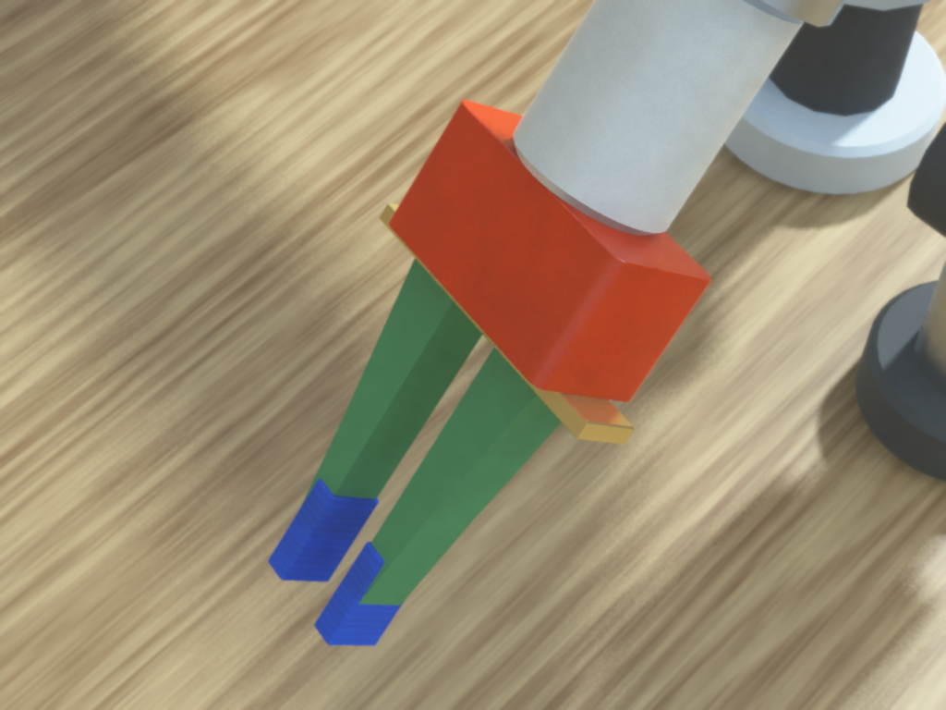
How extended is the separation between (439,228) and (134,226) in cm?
50.4

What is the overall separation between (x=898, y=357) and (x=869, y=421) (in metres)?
0.03

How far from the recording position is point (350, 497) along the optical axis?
0.62m

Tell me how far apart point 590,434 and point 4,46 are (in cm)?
66.4

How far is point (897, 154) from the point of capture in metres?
1.08

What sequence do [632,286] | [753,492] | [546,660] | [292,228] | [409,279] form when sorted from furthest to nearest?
[292,228] > [753,492] > [546,660] > [409,279] > [632,286]

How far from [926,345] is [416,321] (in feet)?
1.45

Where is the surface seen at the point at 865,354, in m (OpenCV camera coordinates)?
(0.184, 0.000, 1.002)

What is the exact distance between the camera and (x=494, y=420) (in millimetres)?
573

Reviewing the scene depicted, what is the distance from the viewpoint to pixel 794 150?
42.48 inches

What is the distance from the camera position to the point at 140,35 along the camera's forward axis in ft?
3.74

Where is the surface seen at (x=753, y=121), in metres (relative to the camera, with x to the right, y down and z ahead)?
(0.143, -0.119, 1.086)

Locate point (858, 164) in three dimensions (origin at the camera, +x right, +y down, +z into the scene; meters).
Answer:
(0.195, -0.097, 1.081)

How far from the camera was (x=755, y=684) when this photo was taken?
0.92 meters

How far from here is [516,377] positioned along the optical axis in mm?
569

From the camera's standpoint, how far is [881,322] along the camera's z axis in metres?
1.00

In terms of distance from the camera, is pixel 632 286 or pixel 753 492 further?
pixel 753 492

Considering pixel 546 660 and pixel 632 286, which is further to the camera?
pixel 546 660

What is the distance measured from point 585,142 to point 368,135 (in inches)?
22.48

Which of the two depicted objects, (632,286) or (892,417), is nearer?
(632,286)

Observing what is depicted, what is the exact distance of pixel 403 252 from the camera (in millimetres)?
1058

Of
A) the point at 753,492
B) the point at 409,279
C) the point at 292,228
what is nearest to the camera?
the point at 409,279

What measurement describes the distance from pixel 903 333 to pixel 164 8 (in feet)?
1.43
